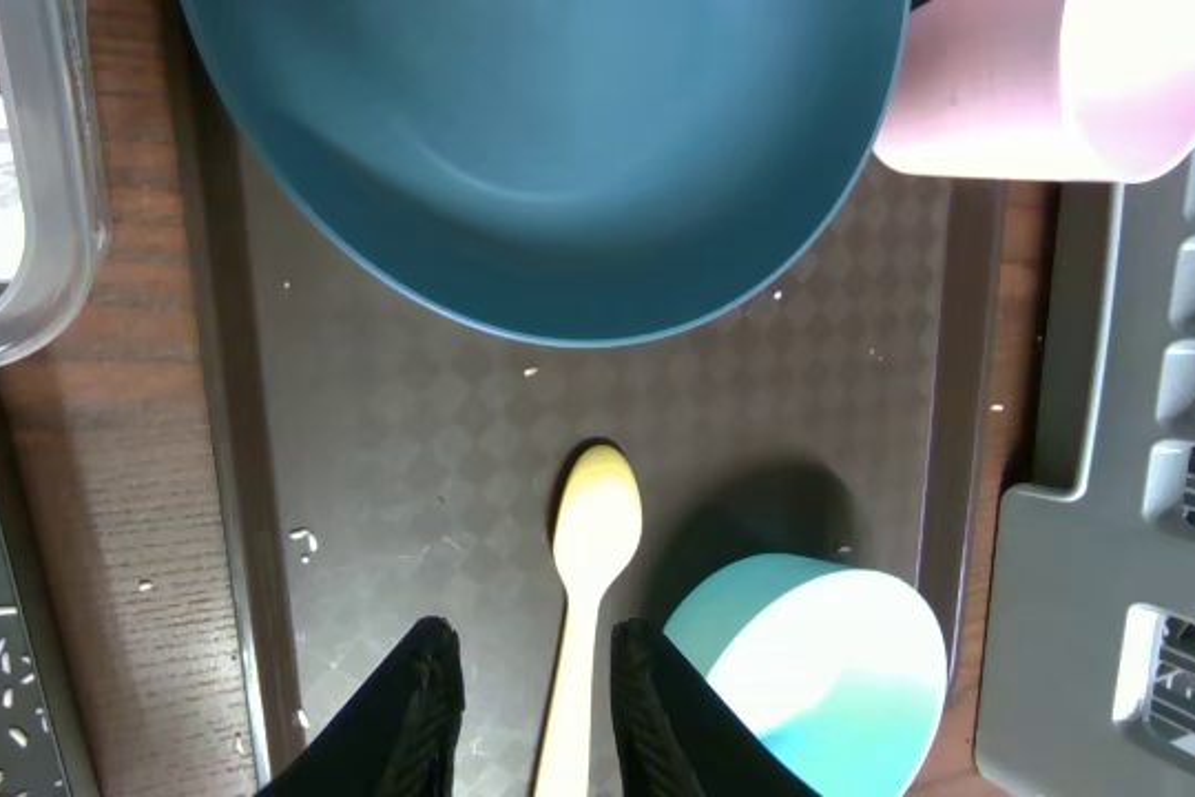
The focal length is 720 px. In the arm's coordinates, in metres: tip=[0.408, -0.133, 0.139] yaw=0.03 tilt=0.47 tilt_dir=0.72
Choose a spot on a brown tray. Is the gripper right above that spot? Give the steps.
Brown tray: pixel (401, 423)
Going straight down, the gripper lands at: (358, 436)
Error right in the image: about 0.014 m
Error up in the image: about 0.003 m
Image right, in the arm's axes = (cos(yaw), sin(yaw)) = (cos(0.03), sin(0.03)) = (1.000, 0.030)
Image up, in the arm's axes = (-sin(yaw), cos(yaw)) = (-0.030, 1.000)
Move = error right * image right + error up * image up = 0.014 * (1.000, 0.030) + 0.003 * (-0.030, 1.000) = (0.014, 0.003) m
New position = tip + move = (0.408, -0.133) + (0.014, 0.003) = (0.422, -0.130) m
Distance to move = sqrt(0.014^2 + 0.003^2) = 0.014 m
Lined up (within 0.02 m)? 0.014 < 0.02, so yes
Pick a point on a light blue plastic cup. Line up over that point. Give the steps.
Light blue plastic cup: pixel (811, 638)
Going straight down, the gripper lands at: (358, 436)
Error right in the image: about 0.187 m
Error up in the image: about -0.100 m
Image right, in the arm's axes = (cos(yaw), sin(yaw)) = (cos(0.03), sin(0.03)) = (1.000, 0.030)
Image up, in the arm's axes = (-sin(yaw), cos(yaw)) = (-0.030, 1.000)
Move = error right * image right + error up * image up = 0.187 * (1.000, 0.030) + (-0.100) * (-0.030, 1.000) = (0.190, -0.094) m
New position = tip + move = (0.408, -0.133) + (0.190, -0.094) = (0.598, -0.227) m
Distance to move = sqrt(0.190^2 + (-0.094)^2) = 0.212 m
Already lined up (within 0.02 m)? 0.212 >= 0.02, so no
